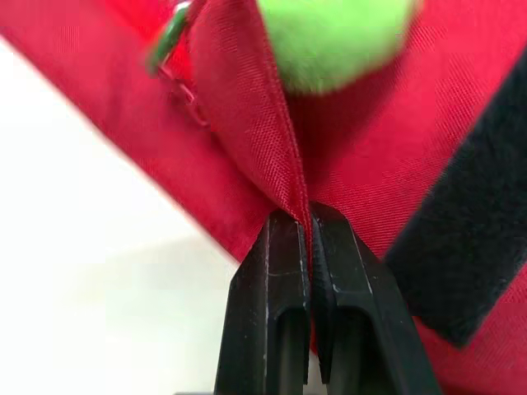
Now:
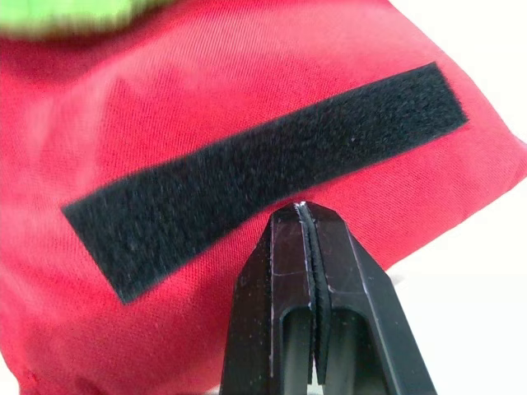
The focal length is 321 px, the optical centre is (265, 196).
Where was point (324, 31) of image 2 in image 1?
out of view
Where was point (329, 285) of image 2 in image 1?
on the gripper
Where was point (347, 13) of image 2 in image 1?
out of view
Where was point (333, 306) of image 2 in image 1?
on the gripper
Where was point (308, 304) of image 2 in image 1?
on the gripper
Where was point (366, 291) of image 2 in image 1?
on the gripper
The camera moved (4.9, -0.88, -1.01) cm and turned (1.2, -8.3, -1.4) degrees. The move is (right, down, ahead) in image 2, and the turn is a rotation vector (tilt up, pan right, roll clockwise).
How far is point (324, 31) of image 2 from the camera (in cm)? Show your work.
Same point in image 1: out of view, so can't triangulate
Depth ≈ 11.1 cm
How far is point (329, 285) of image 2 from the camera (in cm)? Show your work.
Same point in image 1: it moves with the camera, so can't triangulate
Depth ≈ 6.1 cm
